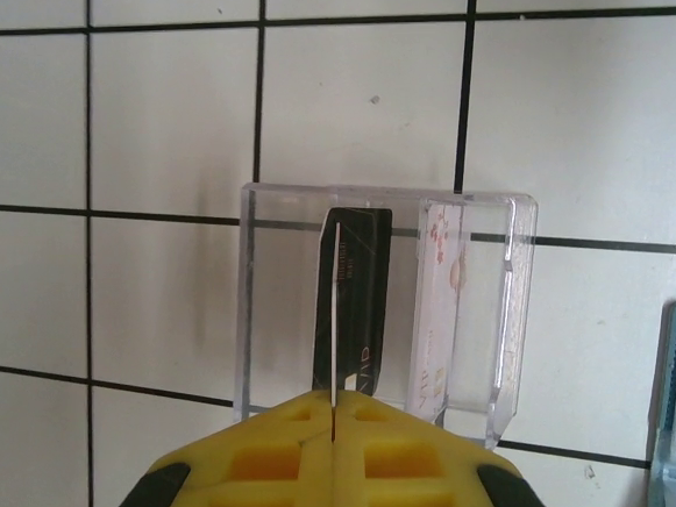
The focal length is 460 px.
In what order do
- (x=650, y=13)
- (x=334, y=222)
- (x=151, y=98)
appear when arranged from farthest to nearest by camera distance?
(x=151, y=98)
(x=650, y=13)
(x=334, y=222)

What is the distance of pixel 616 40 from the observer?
19.9cm

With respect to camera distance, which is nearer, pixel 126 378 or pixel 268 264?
pixel 268 264

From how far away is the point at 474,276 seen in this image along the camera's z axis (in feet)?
0.718

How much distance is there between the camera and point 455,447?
0.069 m

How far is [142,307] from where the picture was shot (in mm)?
255

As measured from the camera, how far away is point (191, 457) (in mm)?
65

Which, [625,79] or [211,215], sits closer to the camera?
[625,79]

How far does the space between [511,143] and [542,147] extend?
1.4 cm

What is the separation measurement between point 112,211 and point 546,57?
0.232 meters

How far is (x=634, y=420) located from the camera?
0.701ft

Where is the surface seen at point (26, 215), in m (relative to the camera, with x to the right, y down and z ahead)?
(-0.183, -0.022, 0.262)

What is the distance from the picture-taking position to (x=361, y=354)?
0.196 meters

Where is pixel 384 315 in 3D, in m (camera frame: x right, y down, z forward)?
(0.022, 0.030, 0.224)

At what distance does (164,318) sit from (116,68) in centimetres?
13.9

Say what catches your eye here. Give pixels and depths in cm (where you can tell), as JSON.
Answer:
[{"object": "white card", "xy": [440, 304], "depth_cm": 18.8}, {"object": "clear tray", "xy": [254, 315]}, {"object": "dark card", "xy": [363, 280], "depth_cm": 18.8}]

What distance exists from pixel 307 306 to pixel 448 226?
0.088 m

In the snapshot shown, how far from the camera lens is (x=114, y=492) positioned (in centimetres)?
27.1
